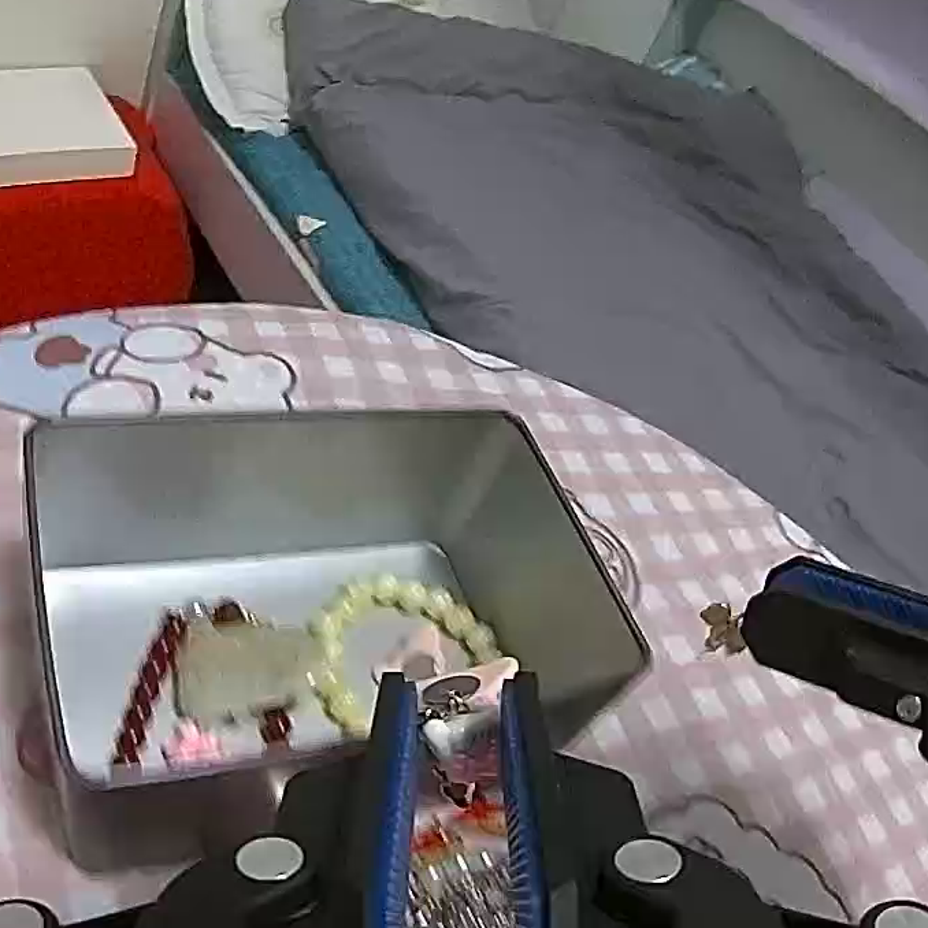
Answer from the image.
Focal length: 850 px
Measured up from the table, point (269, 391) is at 0 mm.
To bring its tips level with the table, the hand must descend 106 mm.
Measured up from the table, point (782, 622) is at 116 mm.
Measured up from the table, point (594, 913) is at 143 mm.
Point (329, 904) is 133 mm above the table.
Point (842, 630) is 124 mm above the table.
